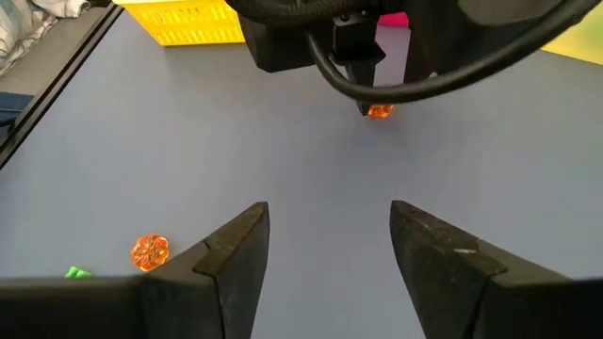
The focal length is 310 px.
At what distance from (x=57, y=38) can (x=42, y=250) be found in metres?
1.789

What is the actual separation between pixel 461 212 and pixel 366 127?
0.093 metres

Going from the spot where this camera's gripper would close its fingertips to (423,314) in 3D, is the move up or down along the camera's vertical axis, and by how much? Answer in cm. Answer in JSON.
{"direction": "down", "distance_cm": 2.1}

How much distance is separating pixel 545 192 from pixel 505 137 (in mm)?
48

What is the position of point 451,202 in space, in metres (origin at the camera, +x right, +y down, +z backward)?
(0.105, 0.023, -0.211)

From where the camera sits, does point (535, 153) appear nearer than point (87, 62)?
Yes

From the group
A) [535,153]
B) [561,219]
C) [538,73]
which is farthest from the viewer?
[538,73]

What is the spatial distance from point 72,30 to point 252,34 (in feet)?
6.190

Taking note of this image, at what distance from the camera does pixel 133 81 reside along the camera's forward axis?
0.292 meters

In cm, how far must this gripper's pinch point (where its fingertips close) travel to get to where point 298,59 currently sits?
8.7

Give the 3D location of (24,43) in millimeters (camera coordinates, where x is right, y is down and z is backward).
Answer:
(-1333, -610, -1467)

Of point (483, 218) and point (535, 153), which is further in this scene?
point (535, 153)

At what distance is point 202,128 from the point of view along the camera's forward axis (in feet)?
0.847

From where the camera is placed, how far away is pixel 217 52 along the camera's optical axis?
30.2 cm

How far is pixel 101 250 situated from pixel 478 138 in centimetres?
28.9

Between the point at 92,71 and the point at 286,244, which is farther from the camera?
the point at 92,71

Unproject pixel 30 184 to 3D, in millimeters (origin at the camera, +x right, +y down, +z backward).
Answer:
(-217, 11, -244)

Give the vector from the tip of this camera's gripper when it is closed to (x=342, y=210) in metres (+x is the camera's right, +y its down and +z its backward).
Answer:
(0.019, 0.010, -0.106)

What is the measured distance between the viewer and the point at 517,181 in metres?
0.215

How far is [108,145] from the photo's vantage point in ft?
0.843

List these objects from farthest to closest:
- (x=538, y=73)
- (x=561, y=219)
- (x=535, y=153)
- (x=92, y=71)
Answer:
1. (x=92, y=71)
2. (x=538, y=73)
3. (x=535, y=153)
4. (x=561, y=219)

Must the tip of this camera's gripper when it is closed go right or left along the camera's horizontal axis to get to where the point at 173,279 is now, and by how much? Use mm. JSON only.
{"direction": "left", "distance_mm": 35}

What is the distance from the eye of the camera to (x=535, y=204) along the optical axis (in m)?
0.206

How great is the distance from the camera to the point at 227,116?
262 mm

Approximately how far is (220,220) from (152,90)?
152 mm

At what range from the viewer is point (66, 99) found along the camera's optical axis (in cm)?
28.6

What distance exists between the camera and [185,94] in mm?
278
